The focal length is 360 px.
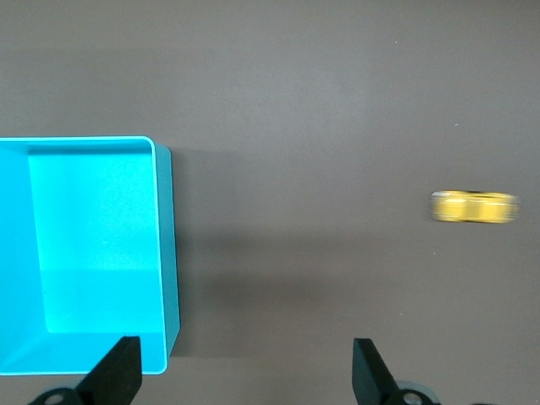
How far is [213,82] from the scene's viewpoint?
49.8cm

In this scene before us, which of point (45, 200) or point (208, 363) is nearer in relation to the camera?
point (45, 200)

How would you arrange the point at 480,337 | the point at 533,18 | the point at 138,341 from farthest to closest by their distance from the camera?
the point at 480,337 > the point at 533,18 > the point at 138,341

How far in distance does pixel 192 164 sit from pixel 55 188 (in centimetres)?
20.2

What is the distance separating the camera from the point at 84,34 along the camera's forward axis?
0.491 metres

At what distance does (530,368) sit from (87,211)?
0.728 meters

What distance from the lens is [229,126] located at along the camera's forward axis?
507 mm

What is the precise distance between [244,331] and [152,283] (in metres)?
0.160

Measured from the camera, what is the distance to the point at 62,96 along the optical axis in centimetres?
50.5

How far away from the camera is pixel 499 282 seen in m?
0.542

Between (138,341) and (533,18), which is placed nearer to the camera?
(138,341)

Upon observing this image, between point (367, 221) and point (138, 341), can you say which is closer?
point (138, 341)

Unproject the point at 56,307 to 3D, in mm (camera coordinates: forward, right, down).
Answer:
(546, -329, 161)

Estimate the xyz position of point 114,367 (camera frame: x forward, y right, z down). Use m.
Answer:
(0.124, -0.054, 0.058)

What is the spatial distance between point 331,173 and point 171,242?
24.7 cm

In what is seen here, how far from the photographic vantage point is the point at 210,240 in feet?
1.755

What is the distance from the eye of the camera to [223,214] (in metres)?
0.528

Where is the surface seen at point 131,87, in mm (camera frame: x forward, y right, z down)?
(501, -194, -160)

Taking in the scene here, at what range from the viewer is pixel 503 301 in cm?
54.6

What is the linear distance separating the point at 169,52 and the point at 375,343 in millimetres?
527

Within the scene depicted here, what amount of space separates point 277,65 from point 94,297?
0.437 metres

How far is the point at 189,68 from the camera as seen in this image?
49.6 centimetres

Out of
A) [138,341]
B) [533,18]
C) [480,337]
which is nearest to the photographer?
[138,341]
